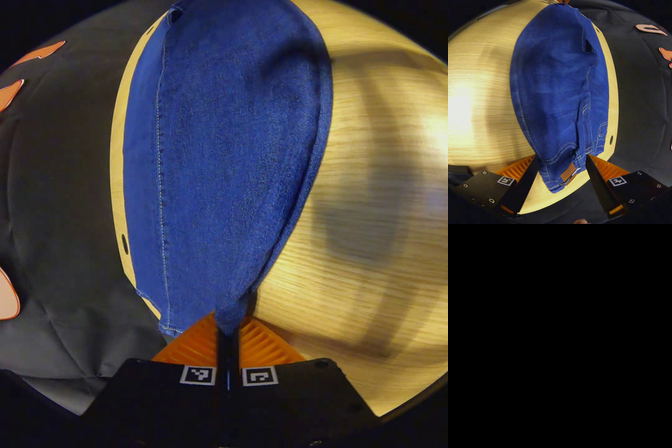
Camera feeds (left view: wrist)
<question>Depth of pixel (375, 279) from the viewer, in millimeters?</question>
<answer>about 67 mm</answer>
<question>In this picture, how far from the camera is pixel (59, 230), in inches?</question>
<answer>about 18.5 in</answer>
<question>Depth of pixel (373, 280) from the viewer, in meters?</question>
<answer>about 0.068 m</answer>
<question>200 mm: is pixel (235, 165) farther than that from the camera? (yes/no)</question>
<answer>no</answer>
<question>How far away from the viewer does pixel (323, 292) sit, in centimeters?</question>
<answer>about 8.9 cm</answer>
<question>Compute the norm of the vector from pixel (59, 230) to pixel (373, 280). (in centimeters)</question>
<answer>about 71.0 cm</answer>
